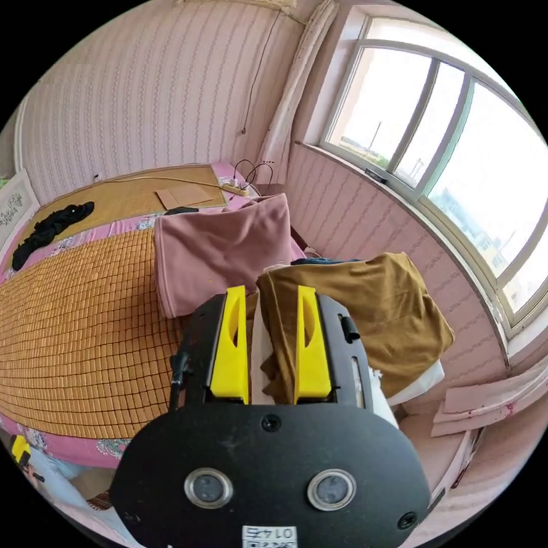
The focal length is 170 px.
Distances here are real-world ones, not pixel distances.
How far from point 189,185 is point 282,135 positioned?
107.0cm

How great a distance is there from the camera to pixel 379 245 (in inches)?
41.41

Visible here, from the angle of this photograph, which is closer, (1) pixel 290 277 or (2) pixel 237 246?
(1) pixel 290 277

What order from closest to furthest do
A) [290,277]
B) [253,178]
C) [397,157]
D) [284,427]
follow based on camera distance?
[284,427] → [290,277] → [397,157] → [253,178]

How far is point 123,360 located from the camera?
0.344m

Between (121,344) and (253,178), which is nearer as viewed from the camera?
(121,344)

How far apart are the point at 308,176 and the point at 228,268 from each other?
151.2cm

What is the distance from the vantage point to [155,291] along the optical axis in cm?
52.2

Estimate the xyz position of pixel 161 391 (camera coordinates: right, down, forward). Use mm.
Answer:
(-302, 307, 333)

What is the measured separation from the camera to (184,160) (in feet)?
4.562

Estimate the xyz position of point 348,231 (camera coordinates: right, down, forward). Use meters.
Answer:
(0.585, -0.336, 1.264)

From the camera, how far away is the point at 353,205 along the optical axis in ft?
3.852

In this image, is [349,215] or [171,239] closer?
[171,239]

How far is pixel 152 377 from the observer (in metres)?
0.348

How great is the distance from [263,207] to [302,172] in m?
1.529

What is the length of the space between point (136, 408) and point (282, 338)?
0.468 m

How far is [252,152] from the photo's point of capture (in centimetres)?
169.0

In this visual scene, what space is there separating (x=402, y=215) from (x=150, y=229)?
1.405m

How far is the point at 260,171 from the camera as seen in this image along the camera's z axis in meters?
1.619

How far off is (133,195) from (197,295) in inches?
44.35

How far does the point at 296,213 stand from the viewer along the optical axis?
5.943 feet

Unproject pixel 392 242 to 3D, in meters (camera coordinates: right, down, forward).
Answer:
(0.762, -0.211, 0.955)

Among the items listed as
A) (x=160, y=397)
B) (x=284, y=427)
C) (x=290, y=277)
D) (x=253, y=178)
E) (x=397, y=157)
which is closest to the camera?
(x=284, y=427)
